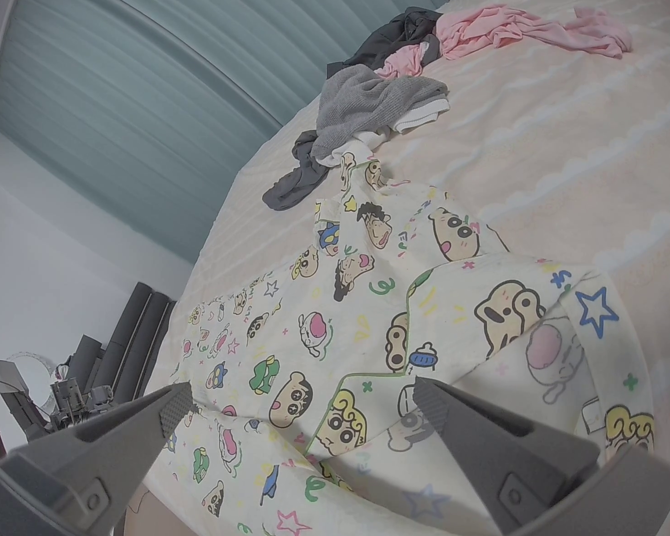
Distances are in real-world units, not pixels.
### what is distance between the spot at pixel (424, 228) and the spot at pixel (422, 158)
about 12.8 centimetres

### what is distance between the spot at pixel (207, 61) and the spot at pixel (257, 403)
about 163.1 centimetres

### what is distance between the spot at pixel (296, 431) and the spot at pixel (472, 215)
about 22.1 centimetres

### Can you tell how far the spot at pixel (424, 228) is from the camera?
about 18.3 centimetres

### Which has the larger depth value, the spot at pixel (422, 158) or the spot at pixel (257, 403)?
the spot at pixel (422, 158)

### Range to the spot at pixel (296, 431)?
about 17.3 centimetres

